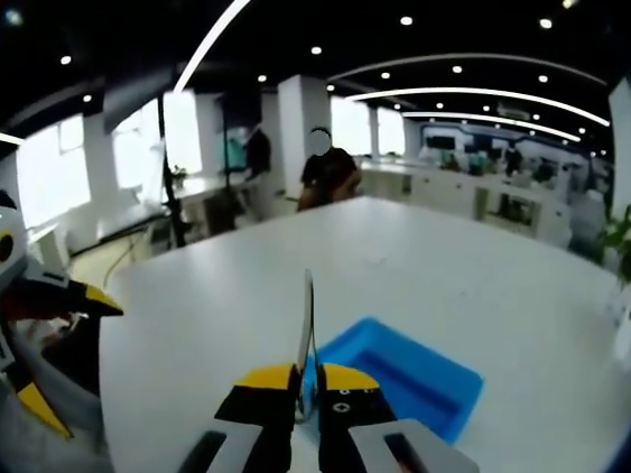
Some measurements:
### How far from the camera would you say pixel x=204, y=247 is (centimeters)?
Around 65.9 centimeters.

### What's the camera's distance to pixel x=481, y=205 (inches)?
Approximately 92.5 inches.

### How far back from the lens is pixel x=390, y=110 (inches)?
Close to 202.8 inches.

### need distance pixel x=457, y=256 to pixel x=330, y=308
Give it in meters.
Just about 0.386 meters.

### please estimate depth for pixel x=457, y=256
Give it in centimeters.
Its depth is about 53.7 centimeters.

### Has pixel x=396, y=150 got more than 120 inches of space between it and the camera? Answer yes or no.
Yes

